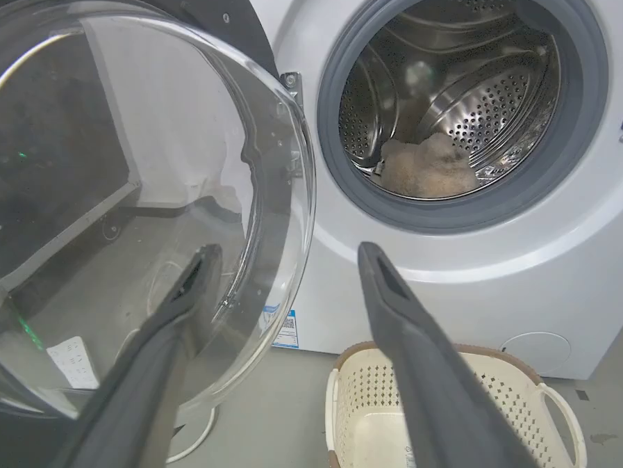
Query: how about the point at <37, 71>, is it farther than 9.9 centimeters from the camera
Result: yes
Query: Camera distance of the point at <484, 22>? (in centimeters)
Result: 65.1
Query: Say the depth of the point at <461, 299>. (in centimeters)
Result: 56.0
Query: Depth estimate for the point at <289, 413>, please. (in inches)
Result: 24.3
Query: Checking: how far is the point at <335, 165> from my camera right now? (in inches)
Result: 19.4
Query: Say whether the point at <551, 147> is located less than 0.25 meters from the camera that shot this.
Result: no
